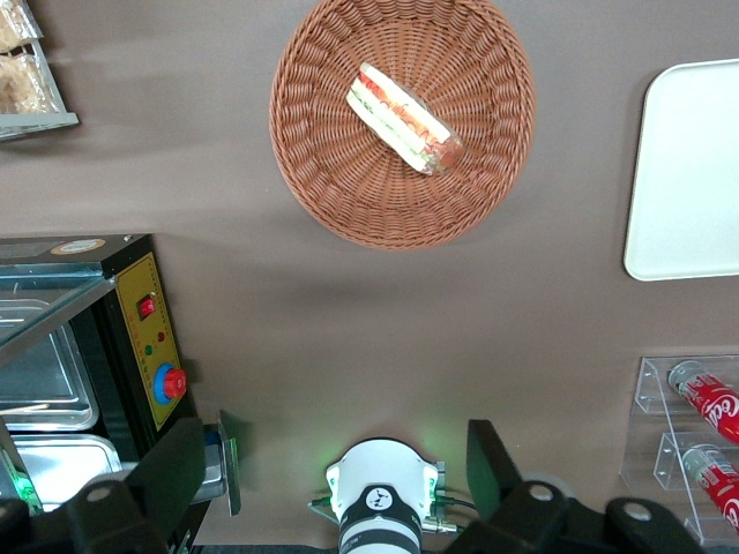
The camera sees the spot at (68, 411) at a depth of 61 centimetres.
In this image, the depth of the spot at (646, 461) is roughly 73 centimetres.
The estimated depth of the spot at (58, 274) from the camera is 51 centimetres.
The depth of the spot at (580, 226) exceeds that of the spot at (53, 312) by 15 centimetres.
Along the camera's viewing axis, the spot at (707, 113) is 53 centimetres out.
